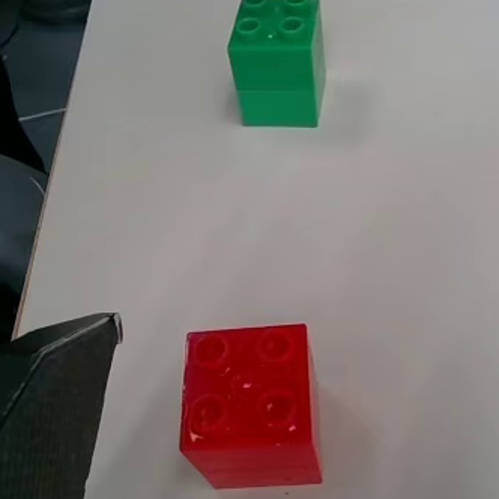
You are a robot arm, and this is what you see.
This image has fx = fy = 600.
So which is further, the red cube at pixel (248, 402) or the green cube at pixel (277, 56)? the green cube
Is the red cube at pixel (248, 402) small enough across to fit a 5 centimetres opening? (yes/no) yes
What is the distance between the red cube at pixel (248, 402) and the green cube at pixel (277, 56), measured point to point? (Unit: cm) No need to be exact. 13 centimetres
